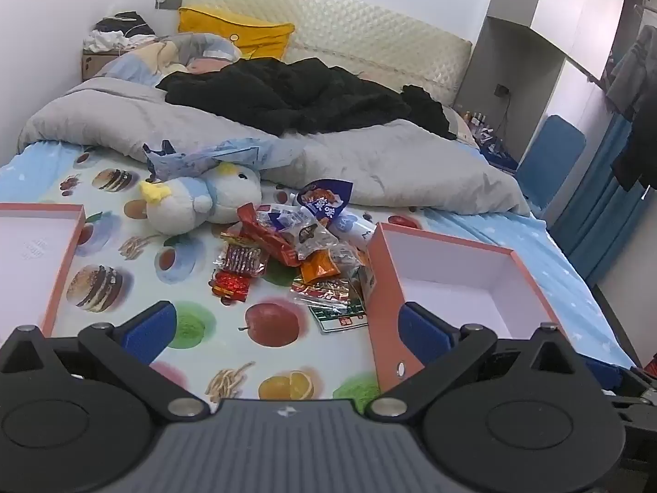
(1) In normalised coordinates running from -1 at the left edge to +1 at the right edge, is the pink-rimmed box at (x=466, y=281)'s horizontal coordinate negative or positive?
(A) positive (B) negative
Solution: (A) positive
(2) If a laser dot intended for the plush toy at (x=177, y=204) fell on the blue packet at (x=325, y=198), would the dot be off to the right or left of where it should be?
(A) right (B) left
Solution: (A) right
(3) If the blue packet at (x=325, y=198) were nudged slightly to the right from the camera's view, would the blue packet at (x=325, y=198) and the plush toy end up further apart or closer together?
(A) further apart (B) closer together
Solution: (A) further apart
